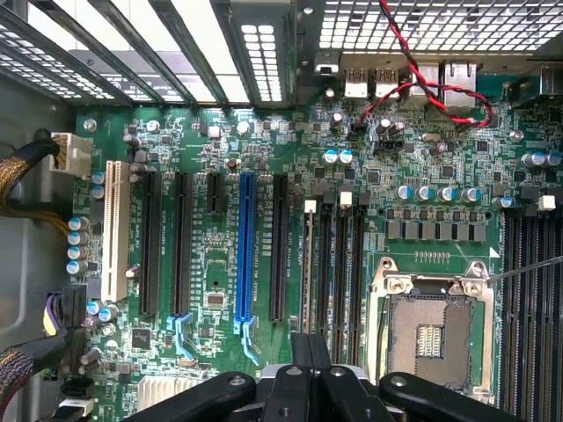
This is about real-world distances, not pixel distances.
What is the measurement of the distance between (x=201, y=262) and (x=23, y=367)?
0.102 meters

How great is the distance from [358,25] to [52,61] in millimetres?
145

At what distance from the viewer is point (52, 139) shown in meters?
0.198

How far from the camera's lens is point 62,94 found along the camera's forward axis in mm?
207

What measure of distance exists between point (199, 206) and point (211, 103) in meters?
0.065

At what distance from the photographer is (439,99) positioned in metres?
0.193

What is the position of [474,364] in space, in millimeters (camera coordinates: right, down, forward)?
(120, 93, 213)

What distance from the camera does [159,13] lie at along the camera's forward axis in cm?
12.2

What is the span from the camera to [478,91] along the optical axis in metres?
0.206

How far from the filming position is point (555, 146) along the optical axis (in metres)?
0.213

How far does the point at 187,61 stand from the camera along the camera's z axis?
0.519ft

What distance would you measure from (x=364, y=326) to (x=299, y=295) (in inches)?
1.77

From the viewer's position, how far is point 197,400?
0.083m

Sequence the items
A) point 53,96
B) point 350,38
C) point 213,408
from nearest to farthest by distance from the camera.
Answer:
point 213,408
point 350,38
point 53,96

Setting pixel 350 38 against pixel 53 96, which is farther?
pixel 53 96

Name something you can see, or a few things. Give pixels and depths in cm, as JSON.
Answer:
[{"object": "CPU socket", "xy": [431, 329], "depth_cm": 21.4}]

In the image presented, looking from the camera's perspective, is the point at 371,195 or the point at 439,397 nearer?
the point at 439,397

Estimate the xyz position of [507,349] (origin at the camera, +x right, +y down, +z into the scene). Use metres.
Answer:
(0.138, 0.082, 0.209)
